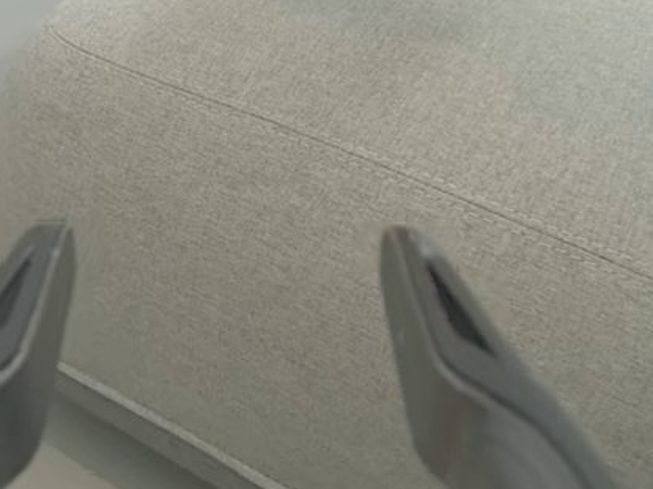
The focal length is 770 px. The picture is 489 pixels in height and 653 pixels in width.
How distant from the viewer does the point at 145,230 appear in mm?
411

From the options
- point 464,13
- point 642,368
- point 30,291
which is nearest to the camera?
point 30,291

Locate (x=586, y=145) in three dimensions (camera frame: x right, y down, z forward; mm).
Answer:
(124, -48, 389)

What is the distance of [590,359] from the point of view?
14.18 inches

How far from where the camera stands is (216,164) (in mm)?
392

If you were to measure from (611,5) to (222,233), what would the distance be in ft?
0.967

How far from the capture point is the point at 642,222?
14.43 inches

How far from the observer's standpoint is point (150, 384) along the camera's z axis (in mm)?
468

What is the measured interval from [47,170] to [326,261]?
0.175 metres

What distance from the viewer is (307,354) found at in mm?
403

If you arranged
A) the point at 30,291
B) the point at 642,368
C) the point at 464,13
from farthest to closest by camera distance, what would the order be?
the point at 464,13 → the point at 642,368 → the point at 30,291

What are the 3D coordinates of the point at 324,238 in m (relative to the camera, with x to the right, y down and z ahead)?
(0.000, -0.004, 0.380)

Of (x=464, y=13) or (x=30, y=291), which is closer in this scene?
(x=30, y=291)

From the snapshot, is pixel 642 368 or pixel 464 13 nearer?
pixel 642 368

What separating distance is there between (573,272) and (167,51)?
23.4 cm

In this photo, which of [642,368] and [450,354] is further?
[642,368]

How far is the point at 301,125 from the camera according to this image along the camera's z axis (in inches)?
15.30

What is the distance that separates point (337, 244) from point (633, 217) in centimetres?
13.2

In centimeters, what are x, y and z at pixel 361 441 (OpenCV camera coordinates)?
(1.8, 10.3, 41.9)

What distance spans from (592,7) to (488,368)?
0.465 m

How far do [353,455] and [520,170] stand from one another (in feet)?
0.570

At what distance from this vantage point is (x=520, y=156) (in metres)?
0.381

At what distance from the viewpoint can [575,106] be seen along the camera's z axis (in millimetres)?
407
